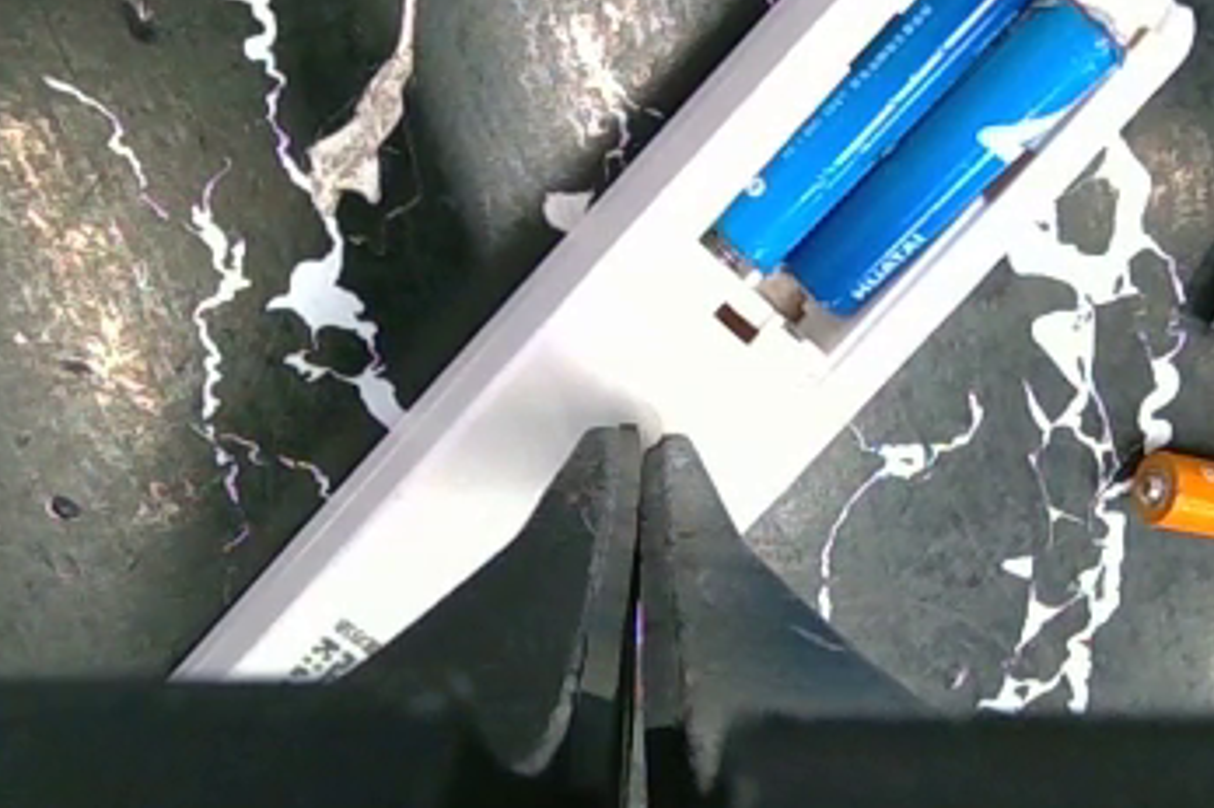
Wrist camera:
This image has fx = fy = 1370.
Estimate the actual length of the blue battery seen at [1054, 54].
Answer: 4.2 cm.
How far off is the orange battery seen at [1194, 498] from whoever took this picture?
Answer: 18.5 cm.
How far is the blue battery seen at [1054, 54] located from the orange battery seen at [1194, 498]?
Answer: 7.3 cm.
